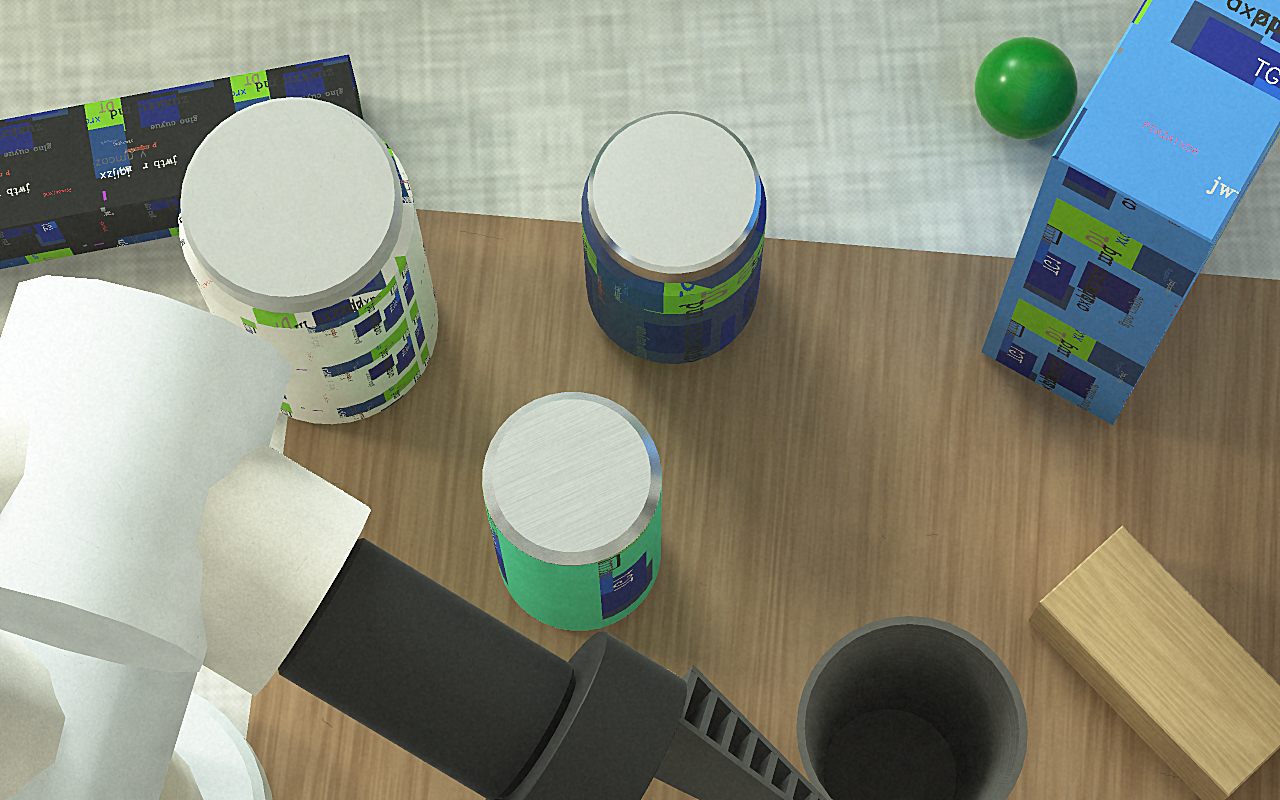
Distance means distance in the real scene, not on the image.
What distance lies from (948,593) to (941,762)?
0.07m

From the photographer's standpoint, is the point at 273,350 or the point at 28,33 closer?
the point at 273,350

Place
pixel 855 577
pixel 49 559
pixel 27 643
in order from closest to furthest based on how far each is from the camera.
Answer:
pixel 49 559
pixel 27 643
pixel 855 577

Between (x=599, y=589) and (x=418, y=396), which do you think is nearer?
(x=599, y=589)

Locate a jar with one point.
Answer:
(673, 237)

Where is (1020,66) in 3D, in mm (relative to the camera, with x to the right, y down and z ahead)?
(157, -137, 1186)

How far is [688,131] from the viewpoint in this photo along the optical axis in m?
1.10

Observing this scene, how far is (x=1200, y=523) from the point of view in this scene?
1174mm

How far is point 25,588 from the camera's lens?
2.613 ft

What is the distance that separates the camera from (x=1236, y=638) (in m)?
1.16

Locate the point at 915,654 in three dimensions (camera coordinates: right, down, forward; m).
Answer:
(0.104, 0.096, 1.085)

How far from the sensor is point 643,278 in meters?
1.10

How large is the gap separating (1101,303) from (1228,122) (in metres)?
0.11

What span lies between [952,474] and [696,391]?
11.0 cm

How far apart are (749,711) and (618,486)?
0.14 meters

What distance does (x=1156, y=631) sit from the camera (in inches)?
44.25

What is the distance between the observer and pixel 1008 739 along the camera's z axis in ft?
3.47

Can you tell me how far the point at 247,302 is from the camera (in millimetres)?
1052
